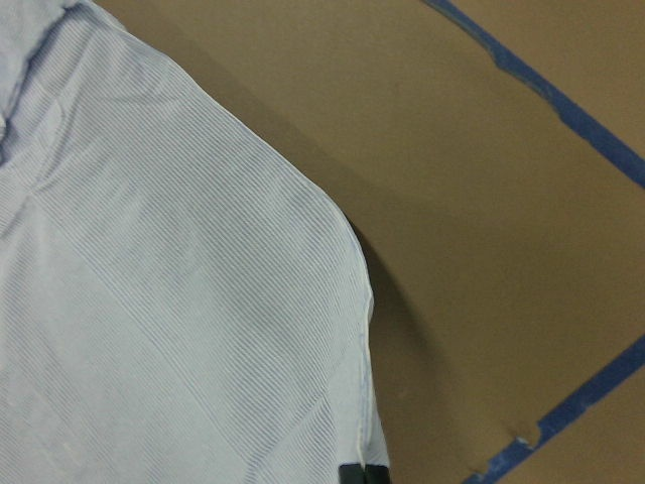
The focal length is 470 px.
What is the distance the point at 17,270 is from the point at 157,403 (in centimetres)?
14.9

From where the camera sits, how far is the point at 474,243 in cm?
23.8

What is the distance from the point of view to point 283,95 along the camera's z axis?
0.27 metres

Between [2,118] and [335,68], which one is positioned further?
[2,118]

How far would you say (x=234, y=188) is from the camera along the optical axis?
0.28 metres

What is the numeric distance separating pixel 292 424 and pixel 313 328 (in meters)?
0.06

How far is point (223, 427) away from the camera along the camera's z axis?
0.938ft

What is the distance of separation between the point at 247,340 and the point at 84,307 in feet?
0.40

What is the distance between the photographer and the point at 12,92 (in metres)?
0.34

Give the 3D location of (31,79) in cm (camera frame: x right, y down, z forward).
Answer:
(-21.1, -11.7, 33.5)

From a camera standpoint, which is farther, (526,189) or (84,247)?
(84,247)

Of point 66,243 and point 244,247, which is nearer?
point 244,247

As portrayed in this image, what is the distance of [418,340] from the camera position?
24.9 cm

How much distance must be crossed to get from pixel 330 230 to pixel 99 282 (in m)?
0.16

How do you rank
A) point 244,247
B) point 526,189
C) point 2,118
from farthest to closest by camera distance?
point 2,118 → point 244,247 → point 526,189

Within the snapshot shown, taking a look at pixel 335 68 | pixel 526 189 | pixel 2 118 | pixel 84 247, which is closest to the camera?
pixel 526 189

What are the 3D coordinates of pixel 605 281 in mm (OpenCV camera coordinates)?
(132, 19, 219)

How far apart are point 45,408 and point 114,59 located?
9.67 inches

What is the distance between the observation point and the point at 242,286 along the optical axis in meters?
0.28

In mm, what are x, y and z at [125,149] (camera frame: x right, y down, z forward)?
(-132, -60, 309)

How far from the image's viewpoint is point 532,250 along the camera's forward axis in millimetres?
229

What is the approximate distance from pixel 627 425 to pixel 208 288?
0.764ft

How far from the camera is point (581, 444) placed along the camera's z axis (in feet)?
0.73
